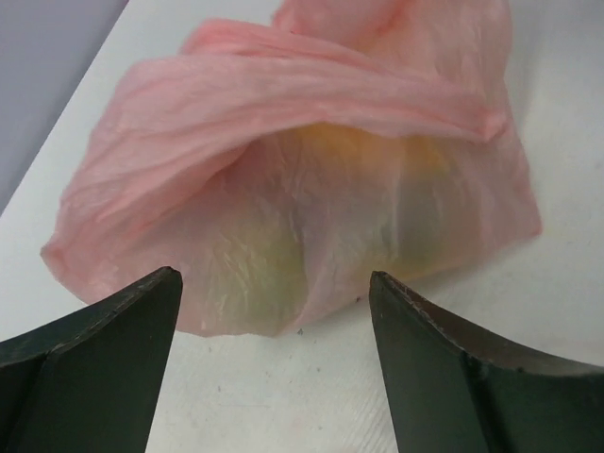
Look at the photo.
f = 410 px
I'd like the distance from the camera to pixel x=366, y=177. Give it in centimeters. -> 25.7
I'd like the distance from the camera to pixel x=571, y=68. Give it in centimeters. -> 29.9
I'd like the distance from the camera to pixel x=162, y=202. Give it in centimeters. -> 21.3
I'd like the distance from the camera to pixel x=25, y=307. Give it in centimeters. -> 47.1
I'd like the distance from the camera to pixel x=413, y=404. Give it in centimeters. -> 9.6
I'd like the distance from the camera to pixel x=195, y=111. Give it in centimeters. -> 17.9
